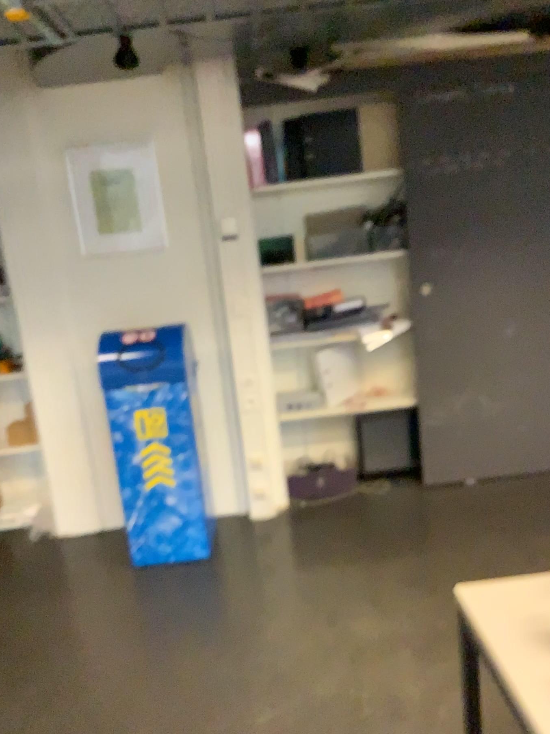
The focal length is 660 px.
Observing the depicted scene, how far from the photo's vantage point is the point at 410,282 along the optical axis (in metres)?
3.37

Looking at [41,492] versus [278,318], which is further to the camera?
[41,492]

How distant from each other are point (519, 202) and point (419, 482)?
5.11 feet

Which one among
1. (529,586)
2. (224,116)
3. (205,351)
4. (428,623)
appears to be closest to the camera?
(529,586)

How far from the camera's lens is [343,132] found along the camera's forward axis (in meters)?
3.32

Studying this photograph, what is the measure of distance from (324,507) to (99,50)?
236cm

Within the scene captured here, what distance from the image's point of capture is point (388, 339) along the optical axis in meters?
3.61

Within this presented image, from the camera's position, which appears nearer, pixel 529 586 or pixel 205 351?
pixel 529 586

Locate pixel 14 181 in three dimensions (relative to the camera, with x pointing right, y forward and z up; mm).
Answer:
(-1226, 3117, 872)

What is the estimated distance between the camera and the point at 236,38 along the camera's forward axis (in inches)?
93.1

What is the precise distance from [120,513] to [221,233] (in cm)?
153

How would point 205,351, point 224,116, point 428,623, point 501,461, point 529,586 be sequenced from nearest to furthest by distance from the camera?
point 529,586 → point 428,623 → point 224,116 → point 205,351 → point 501,461

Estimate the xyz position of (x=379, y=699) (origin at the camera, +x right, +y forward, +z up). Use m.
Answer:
(0.32, 2.03, -1.02)

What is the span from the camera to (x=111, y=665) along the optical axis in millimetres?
2340

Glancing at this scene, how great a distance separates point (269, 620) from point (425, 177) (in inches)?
85.2

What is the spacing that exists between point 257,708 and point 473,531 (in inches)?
55.7

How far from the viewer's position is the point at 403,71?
124 inches

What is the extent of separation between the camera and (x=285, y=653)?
2.30 meters

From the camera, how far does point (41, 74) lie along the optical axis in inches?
109

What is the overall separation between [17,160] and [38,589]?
6.46 feet

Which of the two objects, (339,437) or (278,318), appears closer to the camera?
(278,318)

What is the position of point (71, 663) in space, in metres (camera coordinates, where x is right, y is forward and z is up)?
(-0.73, 2.38, -1.07)

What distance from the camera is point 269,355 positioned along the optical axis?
357cm
